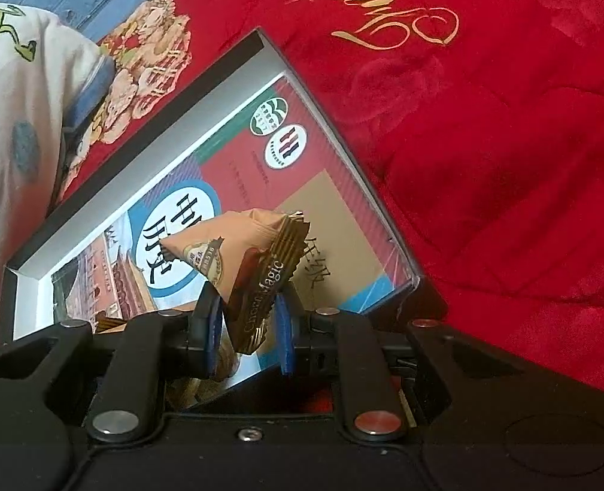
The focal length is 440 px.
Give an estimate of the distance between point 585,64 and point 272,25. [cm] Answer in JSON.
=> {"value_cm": 24.8}
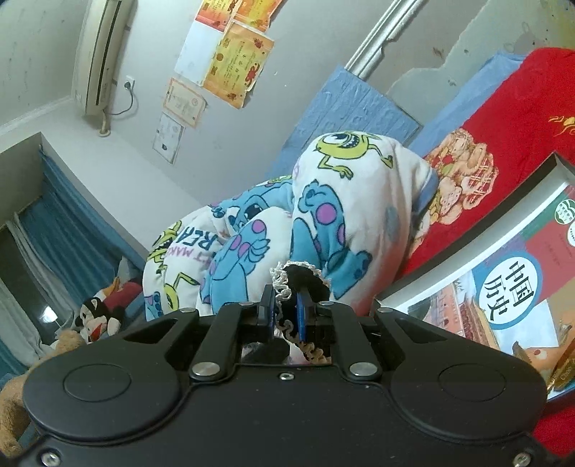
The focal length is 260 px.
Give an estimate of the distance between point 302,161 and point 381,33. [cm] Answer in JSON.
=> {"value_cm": 71.6}
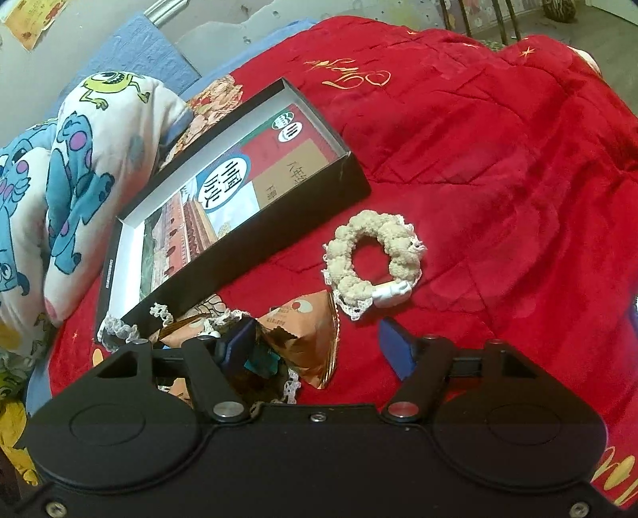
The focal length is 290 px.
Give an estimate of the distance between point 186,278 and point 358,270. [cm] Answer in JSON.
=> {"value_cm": 13.6}
